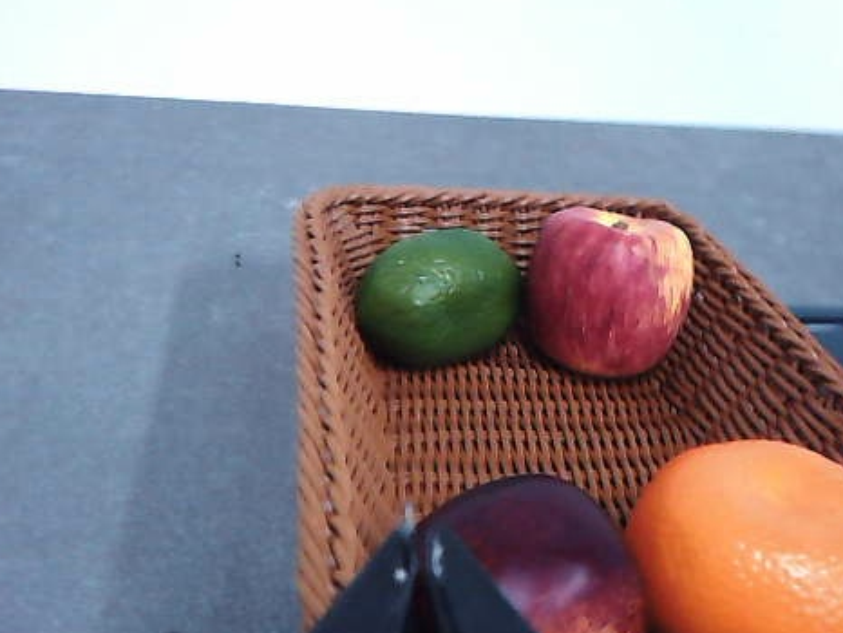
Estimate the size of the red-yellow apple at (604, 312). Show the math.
Real size ≈ 6.8 cm
Edge pixels: (593, 372), (622, 216)
Size in pixels = √((622 − 593)² + (372 − 216)²) = 159 px
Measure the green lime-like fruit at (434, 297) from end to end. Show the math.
Real size ≈ 7.4 cm
Edge pixels: (356, 317), (520, 277)
Size in pixels = √((520 − 356)² + (317 − 277)²) = 169 px
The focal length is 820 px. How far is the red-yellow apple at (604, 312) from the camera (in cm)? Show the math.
Depth = focal length × real size ÷ size in pixels = 820 × 6.8 ÷ 159 = 35.1 cm
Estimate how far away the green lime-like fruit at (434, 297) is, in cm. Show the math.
Depth = focal length × real size ÷ size in pixels = 820 × 7.4 ÷ 169 = 35.9 cm
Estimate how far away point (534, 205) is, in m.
0.41
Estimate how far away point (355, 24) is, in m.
0.67
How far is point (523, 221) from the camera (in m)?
0.41
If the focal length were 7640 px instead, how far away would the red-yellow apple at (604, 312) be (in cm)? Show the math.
Depth = focal length × real size ÷ size in pixels = 7640 × 6.8 ÷ 159 = 326.7 cm
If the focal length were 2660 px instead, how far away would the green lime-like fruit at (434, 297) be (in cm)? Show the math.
Depth = focal length × real size ÷ size in pixels = 2660 × 7.4 ÷ 169 = 116.5 cm
